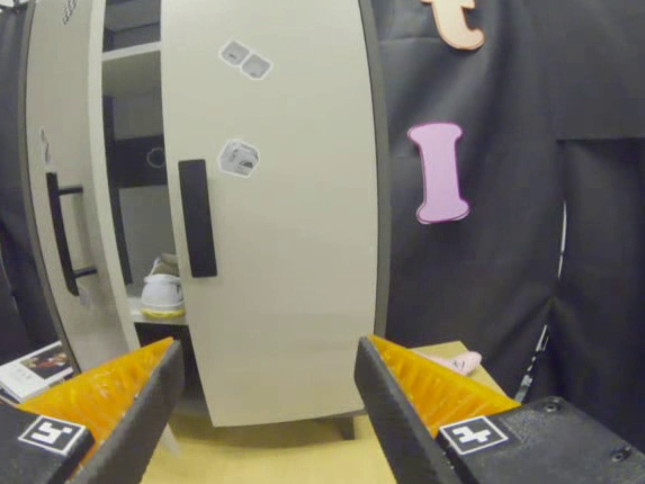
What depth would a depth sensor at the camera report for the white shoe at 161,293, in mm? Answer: The range from the camera to the white shoe at 161,293 is 485 mm.
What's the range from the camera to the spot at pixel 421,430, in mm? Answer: The spot at pixel 421,430 appears at a camera distance of 85 mm.
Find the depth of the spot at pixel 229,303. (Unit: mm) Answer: In this image, the depth of the spot at pixel 229,303 is roughly 427 mm.
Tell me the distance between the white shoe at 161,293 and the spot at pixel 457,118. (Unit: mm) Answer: In the real scene, the white shoe at 161,293 and the spot at pixel 457,118 are separated by 953 mm, point to point.
